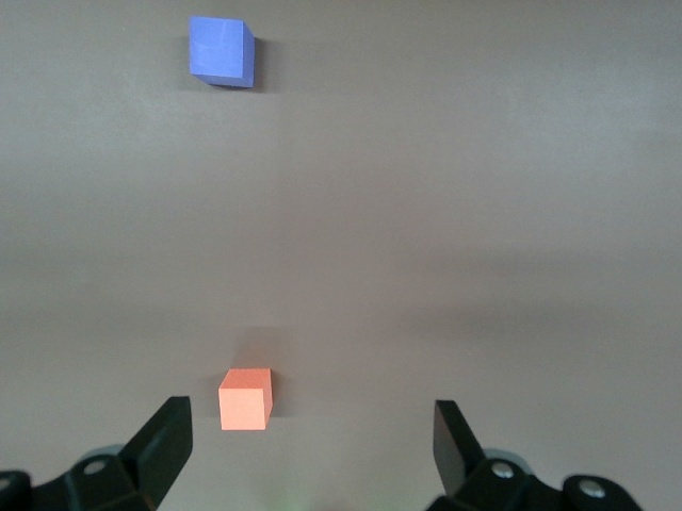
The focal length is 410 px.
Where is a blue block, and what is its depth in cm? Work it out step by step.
Position in the image: (221, 43)
Edges: (190, 52), (254, 52)
Size in pixels = 254 - 190 = 64 px
Real size ≈ 7.2 cm
Depth = focal length × real size / size in pixels = 410 × 7.2 / 64 = 46.1 cm
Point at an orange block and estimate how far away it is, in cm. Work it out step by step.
Position in the image: (245, 393)
Edges: (245, 368), (245, 429)
Size in pixels = 429 - 368 = 61 px
Real size ≈ 8.3 cm
Depth = focal length × real size / size in pixels = 410 × 8.3 / 61 = 55.8 cm
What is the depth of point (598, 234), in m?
0.571
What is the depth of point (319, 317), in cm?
59.2
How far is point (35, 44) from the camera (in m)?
0.507
